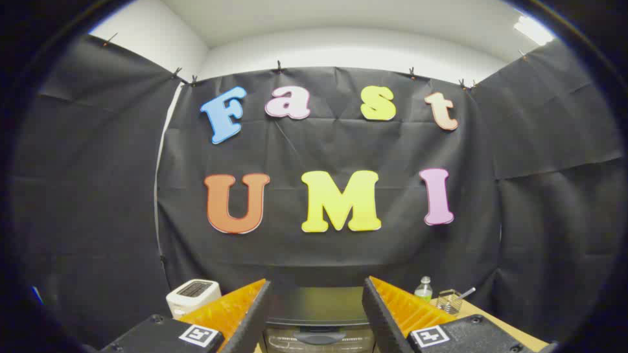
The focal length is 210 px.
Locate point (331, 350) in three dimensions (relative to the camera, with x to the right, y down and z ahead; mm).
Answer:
(33, 410, 293)

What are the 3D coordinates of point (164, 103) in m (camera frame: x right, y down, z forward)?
(-0.934, -0.574, 1.021)

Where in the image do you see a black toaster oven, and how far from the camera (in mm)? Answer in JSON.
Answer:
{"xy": [317, 326], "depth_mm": 317}

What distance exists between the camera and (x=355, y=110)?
1.086 meters

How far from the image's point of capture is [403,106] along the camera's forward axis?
1.107 m

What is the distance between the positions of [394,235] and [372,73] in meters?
1.130

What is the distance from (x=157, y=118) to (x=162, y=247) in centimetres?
83.2

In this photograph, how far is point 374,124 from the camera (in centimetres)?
105.2

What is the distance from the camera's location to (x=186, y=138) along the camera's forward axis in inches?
40.05

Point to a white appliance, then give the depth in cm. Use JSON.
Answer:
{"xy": [193, 295], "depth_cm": 46.1}

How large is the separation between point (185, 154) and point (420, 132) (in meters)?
1.245

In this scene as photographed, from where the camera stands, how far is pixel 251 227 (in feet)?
2.835

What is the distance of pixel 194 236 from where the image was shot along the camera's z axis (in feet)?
2.714

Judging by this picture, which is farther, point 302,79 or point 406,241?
point 302,79

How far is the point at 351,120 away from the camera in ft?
3.480

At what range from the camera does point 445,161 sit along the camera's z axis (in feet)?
3.104

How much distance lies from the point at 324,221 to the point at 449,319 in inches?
32.65

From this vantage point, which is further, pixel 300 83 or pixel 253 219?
pixel 300 83

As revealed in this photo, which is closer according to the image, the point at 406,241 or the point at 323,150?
the point at 406,241

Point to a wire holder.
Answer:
[450, 300]

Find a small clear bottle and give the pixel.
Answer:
(423, 289)
